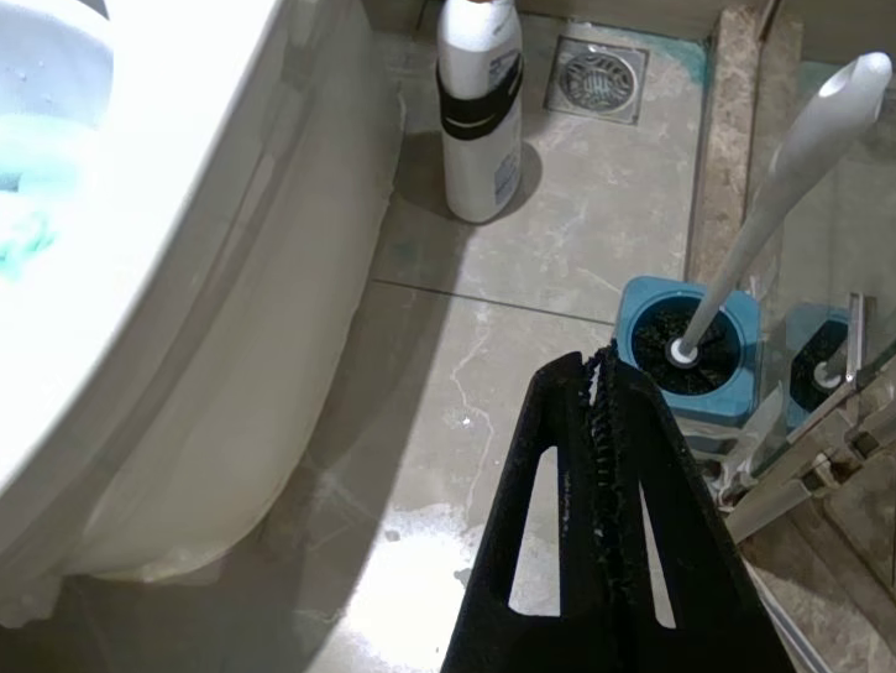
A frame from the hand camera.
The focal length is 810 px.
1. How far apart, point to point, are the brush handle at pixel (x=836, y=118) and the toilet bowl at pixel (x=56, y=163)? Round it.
around 47 centimeters
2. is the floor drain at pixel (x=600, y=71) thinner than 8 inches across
yes
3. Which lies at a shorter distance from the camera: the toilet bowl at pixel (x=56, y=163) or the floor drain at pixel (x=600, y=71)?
the toilet bowl
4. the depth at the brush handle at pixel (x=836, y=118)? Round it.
around 32 centimeters
